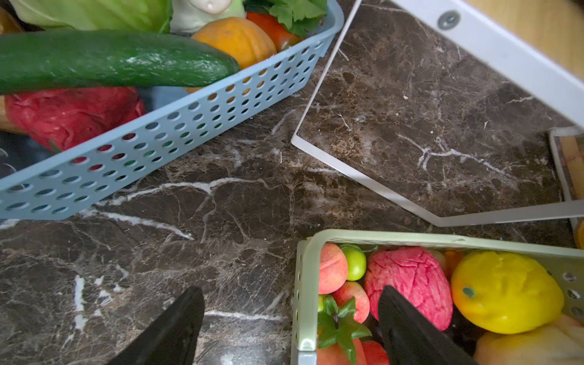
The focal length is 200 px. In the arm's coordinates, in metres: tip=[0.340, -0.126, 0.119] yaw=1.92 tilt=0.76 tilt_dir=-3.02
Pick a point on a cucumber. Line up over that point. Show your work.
Cucumber: at (61, 58)
Where the gripper would land: (263, 270)
Gap right in the picture ≈ -0.126 m
Gap up in the picture ≈ 0.119 m
Picture right, in the arm's axes = (cos(yaw), sin(yaw)) = (cos(1.92), sin(1.92)) = (-0.342, 0.940)
Picture up, in the arm's axes = (-sin(yaw), cos(yaw)) = (-0.940, -0.342)
Move = gap right × picture right + gap up × picture up = -0.126 × (-0.342, 0.940) + 0.119 × (-0.940, -0.342) = (-0.069, -0.159) m
Target = tip + move = (0.340, -0.126) + (-0.069, -0.159) = (0.271, -0.285) m
Length of the move = √((-0.069)² + (-0.159)²) = 0.173 m
Lined up already (within 0.02 m)? 0.173 ≥ 0.02, so no
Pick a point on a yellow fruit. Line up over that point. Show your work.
Yellow fruit: at (508, 295)
Where the gripper would land: (263, 270)
Gap right in the picture ≈ 0.158 m
Gap up in the picture ≈ -0.010 m
Picture right, in the arm's axes = (cos(yaw), sin(yaw)) = (cos(1.92), sin(1.92)) = (-0.342, 0.940)
Picture up, in the arm's axes = (-sin(yaw), cos(yaw)) = (-0.940, -0.342)
Move = gap right × picture right + gap up × picture up = 0.158 × (-0.342, 0.940) + (-0.010) × (-0.940, -0.342) = (-0.045, 0.152) m
Target = tip + move = (0.340, -0.126) + (-0.045, 0.152) = (0.295, 0.026) m
Length of the move = √((-0.045)² + 0.152²) = 0.159 m
Lined up already (within 0.02 m)? 0.159 ≥ 0.02, so no
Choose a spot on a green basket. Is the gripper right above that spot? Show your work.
Green basket: at (305, 302)
Where the gripper would land: (263, 270)
Gap right in the picture ≈ 0.017 m
Gap up in the picture ≈ -0.007 m
Picture right, in the arm's axes = (cos(yaw), sin(yaw)) = (cos(1.92), sin(1.92)) = (-0.342, 0.940)
Picture up, in the arm's axes = (-sin(yaw), cos(yaw)) = (-0.940, -0.342)
Move = gap right × picture right + gap up × picture up = 0.017 × (-0.342, 0.940) + (-0.007) × (-0.940, -0.342) = (0.001, 0.018) m
Target = tip + move = (0.340, -0.126) + (0.001, 0.018) = (0.341, -0.108) m
Length of the move = √(0.001² + 0.018²) = 0.018 m
Lined up (within 0.02 m)? 0.018 < 0.02, so yes
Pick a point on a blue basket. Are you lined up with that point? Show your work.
Blue basket: at (57, 186)
Where the gripper would land: (263, 270)
Gap right in the picture ≈ -0.139 m
Gap up in the picture ≈ 0.058 m
Picture right, in the arm's axes = (cos(yaw), sin(yaw)) = (cos(1.92), sin(1.92)) = (-0.342, 0.940)
Picture up, in the arm's axes = (-sin(yaw), cos(yaw)) = (-0.940, -0.342)
Move = gap right × picture right + gap up × picture up = -0.139 × (-0.342, 0.940) + 0.058 × (-0.940, -0.342) = (-0.007, -0.150) m
Target = tip + move = (0.340, -0.126) + (-0.007, -0.150) = (0.333, -0.276) m
Length of the move = √((-0.007)² + (-0.150)²) = 0.150 m
Lined up (within 0.02 m)? 0.150 ≥ 0.02, so no
